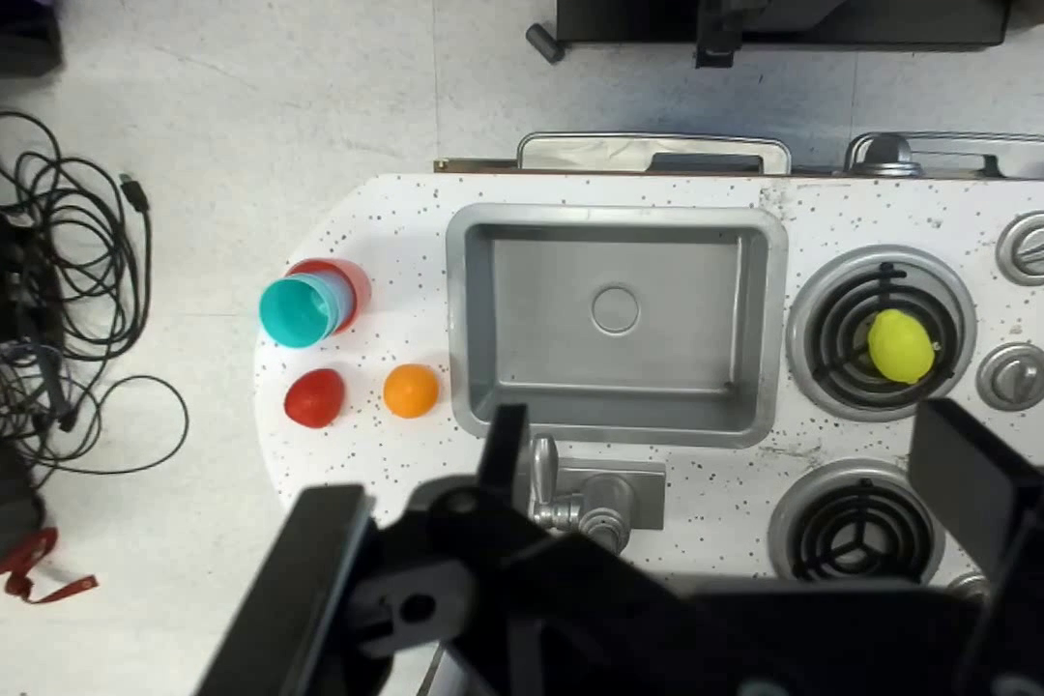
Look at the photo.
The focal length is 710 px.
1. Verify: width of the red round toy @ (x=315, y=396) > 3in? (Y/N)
N
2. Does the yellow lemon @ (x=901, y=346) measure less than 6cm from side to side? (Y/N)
Y
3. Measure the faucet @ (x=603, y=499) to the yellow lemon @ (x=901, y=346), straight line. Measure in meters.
around 0.235m
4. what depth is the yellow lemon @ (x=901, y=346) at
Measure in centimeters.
around 48.7cm
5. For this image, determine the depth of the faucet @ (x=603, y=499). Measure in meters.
around 0.521m
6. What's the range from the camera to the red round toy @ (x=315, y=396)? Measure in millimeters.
around 542mm
